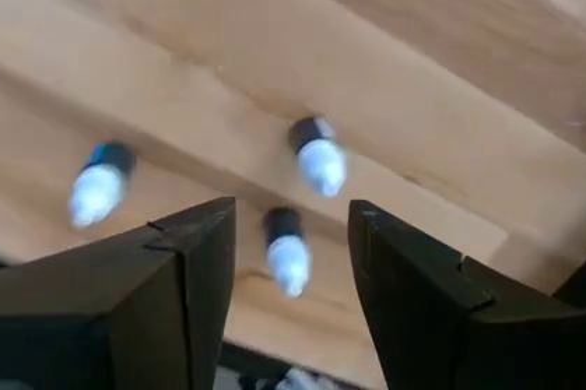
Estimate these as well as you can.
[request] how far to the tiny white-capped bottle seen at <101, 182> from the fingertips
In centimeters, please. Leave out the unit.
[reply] 9.4
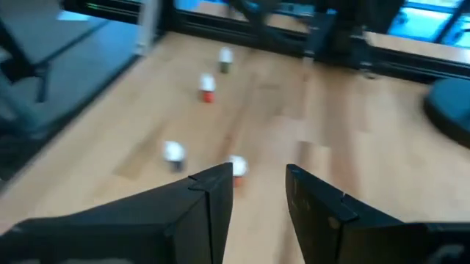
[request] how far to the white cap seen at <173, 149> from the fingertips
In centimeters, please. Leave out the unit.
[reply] 18.4
